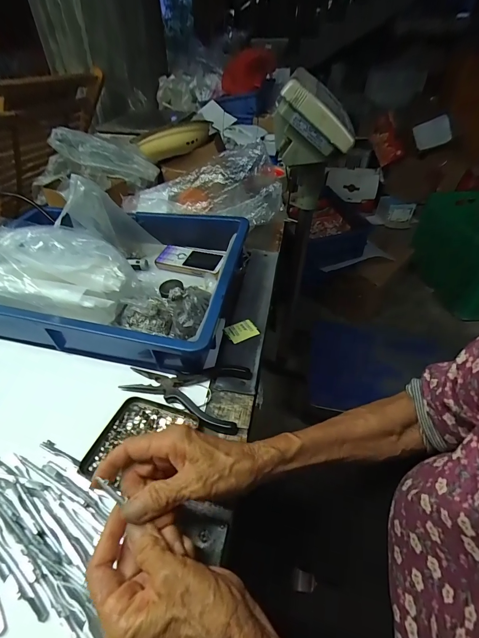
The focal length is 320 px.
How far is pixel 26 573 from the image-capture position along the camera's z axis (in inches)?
10.33

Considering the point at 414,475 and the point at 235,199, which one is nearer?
the point at 414,475

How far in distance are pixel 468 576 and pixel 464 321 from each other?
1.500 metres

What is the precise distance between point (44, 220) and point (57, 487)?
0.549 metres

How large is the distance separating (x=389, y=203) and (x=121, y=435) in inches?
92.83

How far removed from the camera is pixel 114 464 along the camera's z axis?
25.4 cm

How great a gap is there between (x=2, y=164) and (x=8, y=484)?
4.182 ft

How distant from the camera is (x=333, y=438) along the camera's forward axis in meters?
0.297

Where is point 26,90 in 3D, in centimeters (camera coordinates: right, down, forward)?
(-72.9, -78.5, 109.2)

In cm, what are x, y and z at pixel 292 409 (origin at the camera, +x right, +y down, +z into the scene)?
(19.0, 32.4, 114.4)

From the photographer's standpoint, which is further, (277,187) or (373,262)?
(373,262)

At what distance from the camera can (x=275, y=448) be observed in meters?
0.270

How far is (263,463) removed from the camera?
261 mm

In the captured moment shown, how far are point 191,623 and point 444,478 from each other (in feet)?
0.680

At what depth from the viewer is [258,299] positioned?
0.550m

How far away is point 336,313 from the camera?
4.663ft

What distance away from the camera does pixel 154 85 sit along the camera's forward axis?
1.778 meters

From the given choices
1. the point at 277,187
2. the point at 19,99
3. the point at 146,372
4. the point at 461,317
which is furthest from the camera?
the point at 461,317

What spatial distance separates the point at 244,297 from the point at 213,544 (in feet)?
1.167

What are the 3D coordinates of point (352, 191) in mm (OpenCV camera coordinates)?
(830, -938, 2333)

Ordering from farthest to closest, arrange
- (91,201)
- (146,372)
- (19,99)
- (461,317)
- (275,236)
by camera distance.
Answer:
(461,317)
(19,99)
(275,236)
(91,201)
(146,372)

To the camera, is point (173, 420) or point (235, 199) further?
point (235, 199)

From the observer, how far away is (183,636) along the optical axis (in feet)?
0.594
